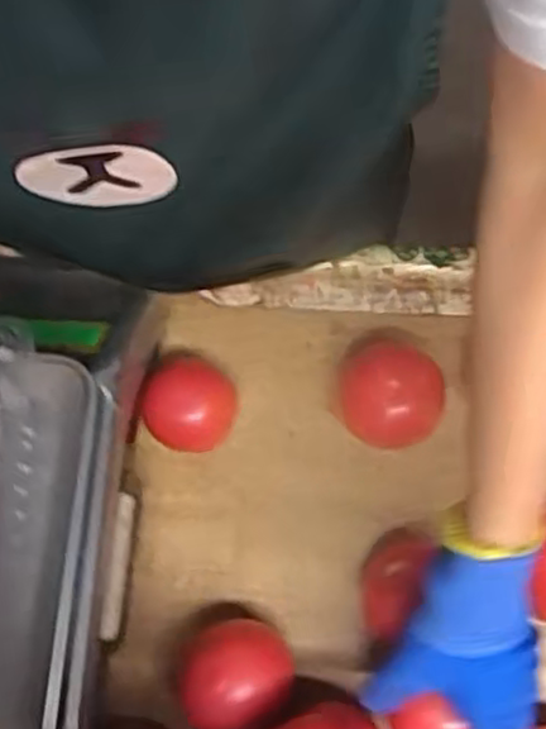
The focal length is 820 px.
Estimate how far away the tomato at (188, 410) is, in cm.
54.6
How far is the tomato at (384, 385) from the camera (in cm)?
54.0
